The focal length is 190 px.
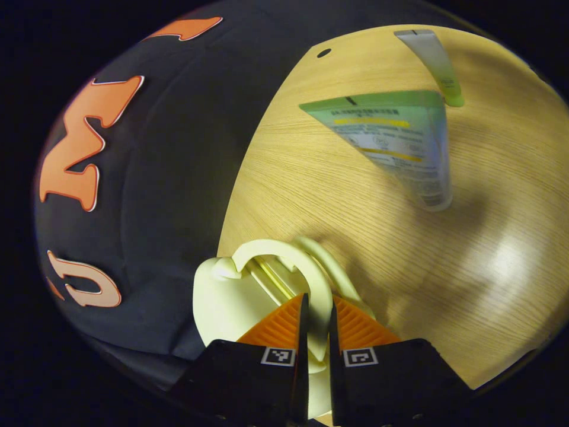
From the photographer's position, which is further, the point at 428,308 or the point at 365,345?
the point at 428,308

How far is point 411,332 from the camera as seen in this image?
0.14m

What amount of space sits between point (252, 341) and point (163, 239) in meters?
0.56

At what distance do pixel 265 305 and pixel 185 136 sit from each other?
0.51m

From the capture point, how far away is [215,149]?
51.3cm

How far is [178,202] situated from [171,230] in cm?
10.2

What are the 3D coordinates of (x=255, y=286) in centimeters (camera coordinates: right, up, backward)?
(-3.4, -8.9, -19.0)

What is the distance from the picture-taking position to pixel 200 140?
1.540 ft

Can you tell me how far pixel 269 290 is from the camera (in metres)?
0.18

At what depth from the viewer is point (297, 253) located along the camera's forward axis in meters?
0.16

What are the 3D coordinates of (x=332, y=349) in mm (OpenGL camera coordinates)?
(20, -78, -70)

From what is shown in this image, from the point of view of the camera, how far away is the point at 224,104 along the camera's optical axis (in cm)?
47.5

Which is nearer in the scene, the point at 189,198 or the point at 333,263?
the point at 333,263

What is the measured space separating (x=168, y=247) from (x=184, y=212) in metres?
0.14

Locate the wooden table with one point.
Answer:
(507, 196)

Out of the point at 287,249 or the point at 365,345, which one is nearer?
the point at 365,345

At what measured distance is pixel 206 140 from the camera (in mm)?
482

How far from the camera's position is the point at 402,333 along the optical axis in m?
0.14
